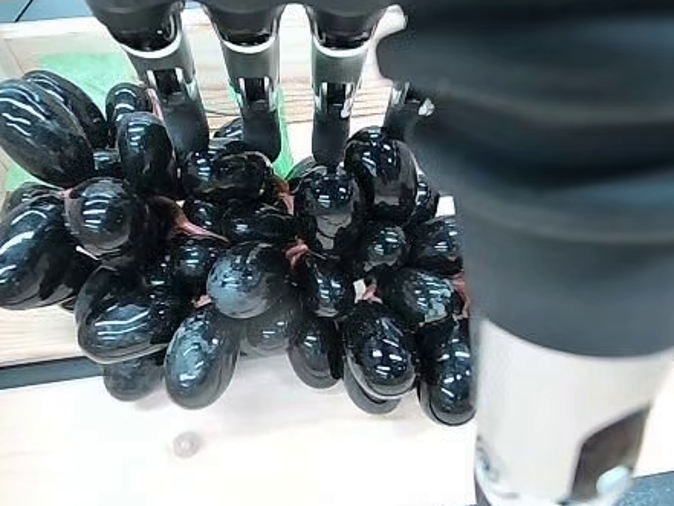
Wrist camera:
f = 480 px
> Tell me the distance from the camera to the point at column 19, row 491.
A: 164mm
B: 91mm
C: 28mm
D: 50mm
A
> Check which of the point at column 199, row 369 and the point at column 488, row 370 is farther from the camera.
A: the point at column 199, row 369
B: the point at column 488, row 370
A
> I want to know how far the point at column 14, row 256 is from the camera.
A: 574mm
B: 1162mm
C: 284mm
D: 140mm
D
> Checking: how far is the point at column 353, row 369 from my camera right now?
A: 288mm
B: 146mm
B
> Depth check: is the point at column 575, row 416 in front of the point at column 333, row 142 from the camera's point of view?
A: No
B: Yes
B
